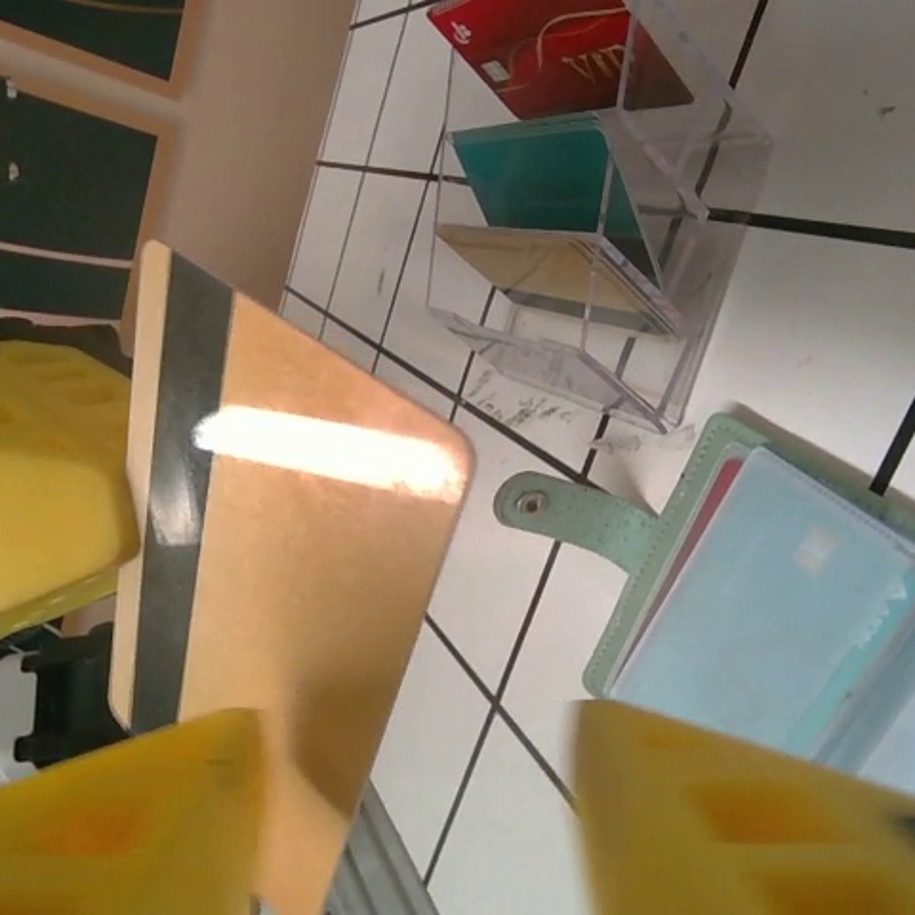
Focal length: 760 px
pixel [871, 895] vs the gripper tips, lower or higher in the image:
lower
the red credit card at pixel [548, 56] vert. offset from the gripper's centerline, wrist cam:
8.3cm up
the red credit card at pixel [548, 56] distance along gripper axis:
20.1cm
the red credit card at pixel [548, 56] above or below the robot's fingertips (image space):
above
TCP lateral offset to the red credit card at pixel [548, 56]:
4.3cm right
